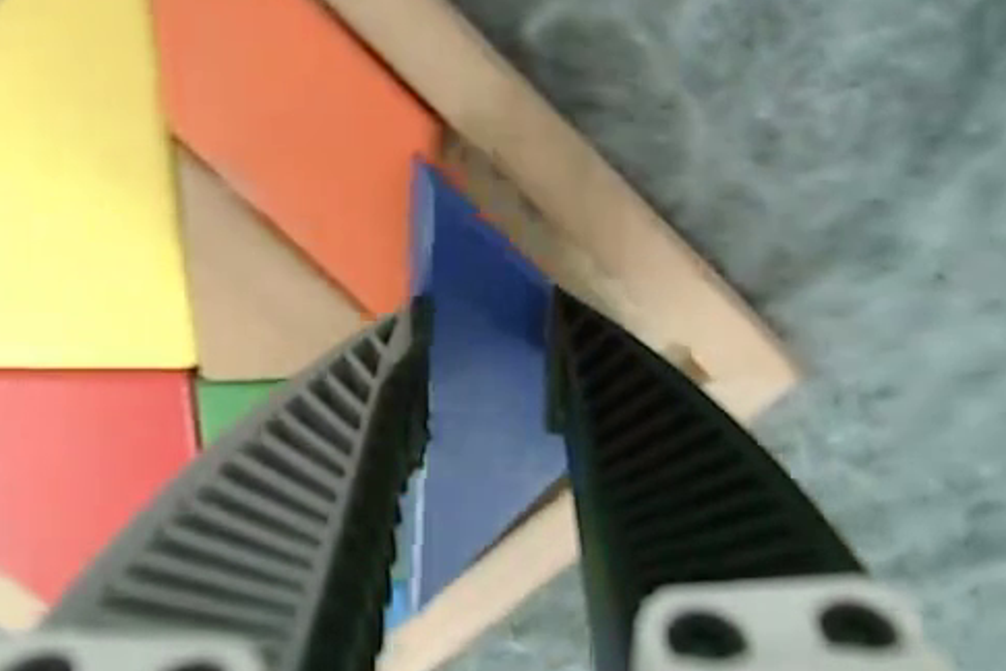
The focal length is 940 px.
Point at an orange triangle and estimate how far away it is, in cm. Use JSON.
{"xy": [278, 90], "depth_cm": 11.6}
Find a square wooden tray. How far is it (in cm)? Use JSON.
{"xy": [593, 247], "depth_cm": 12.6}
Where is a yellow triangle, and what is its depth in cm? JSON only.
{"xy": [32, 174], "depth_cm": 12.0}
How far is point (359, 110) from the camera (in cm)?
11.7
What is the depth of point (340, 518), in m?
0.087
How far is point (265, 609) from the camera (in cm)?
7.7
